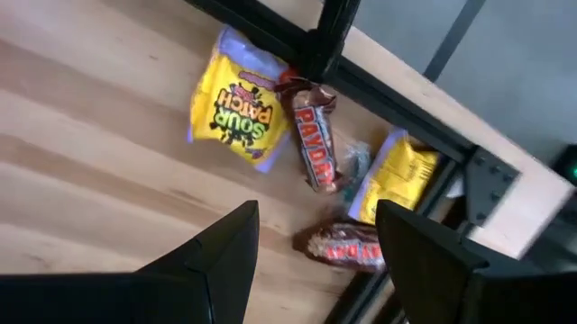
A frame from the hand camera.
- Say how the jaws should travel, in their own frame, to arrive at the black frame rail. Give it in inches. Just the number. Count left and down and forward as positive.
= [+0.0, -2.3, +4.0]
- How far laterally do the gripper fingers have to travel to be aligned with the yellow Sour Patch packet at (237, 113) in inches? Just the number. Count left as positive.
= +1.9
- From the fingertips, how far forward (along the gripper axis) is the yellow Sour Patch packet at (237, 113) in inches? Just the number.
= 3.6
